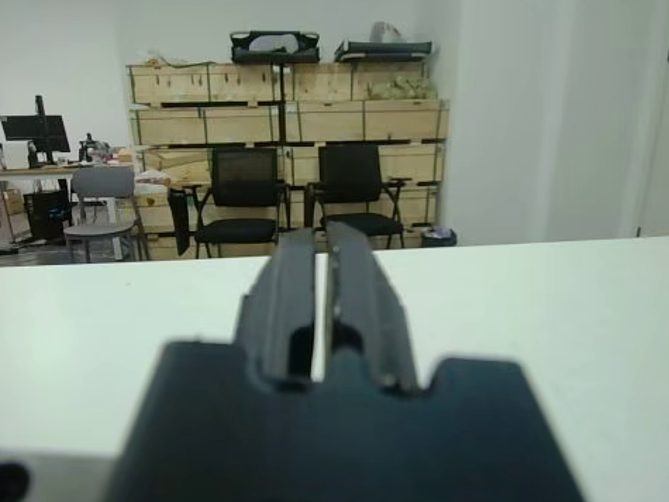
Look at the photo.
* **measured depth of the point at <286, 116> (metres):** 2.857
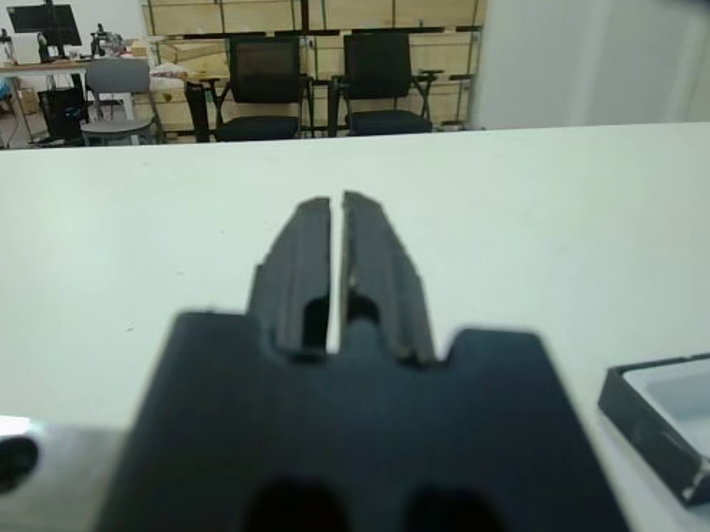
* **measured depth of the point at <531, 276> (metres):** 0.298
